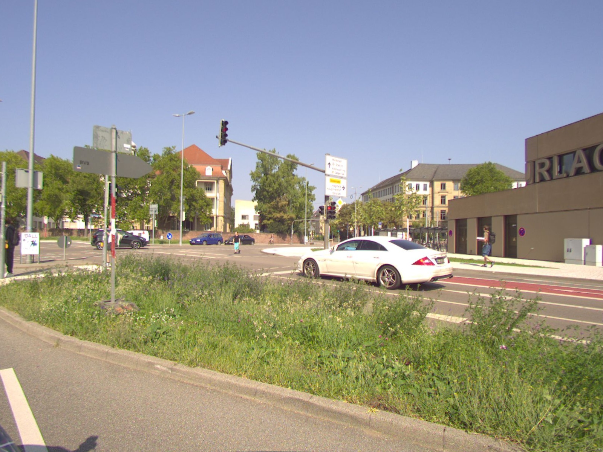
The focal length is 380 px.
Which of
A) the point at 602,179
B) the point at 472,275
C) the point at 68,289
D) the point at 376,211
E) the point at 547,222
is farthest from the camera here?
the point at 376,211

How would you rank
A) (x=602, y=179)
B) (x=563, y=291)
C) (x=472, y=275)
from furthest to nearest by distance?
(x=602, y=179), (x=472, y=275), (x=563, y=291)

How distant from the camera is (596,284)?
503 inches

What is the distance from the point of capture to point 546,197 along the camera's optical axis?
23366 millimetres

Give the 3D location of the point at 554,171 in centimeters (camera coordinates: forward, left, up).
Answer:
(2279, -1447, 302)

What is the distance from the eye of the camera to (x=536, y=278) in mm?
14183

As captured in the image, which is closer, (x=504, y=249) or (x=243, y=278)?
(x=243, y=278)

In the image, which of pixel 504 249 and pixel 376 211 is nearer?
pixel 504 249

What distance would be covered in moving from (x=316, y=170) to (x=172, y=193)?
59.3m

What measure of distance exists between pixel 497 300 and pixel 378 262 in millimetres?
2918

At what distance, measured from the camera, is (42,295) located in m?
6.98

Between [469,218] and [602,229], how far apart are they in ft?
36.7

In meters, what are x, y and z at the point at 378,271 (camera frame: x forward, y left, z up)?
(10.51, -2.09, -1.20)

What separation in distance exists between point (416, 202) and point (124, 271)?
20874 millimetres

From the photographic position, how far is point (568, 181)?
21.9 m

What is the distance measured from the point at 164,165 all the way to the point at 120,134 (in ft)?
233

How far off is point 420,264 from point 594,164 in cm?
1638

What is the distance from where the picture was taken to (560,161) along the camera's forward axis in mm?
22482

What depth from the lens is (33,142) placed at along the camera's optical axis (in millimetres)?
14864

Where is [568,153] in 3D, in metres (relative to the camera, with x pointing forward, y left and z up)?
(21.95, -14.69, 3.93)

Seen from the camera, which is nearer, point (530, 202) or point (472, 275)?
point (472, 275)

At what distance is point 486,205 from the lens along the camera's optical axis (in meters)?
28.8

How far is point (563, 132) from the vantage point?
22.1 meters
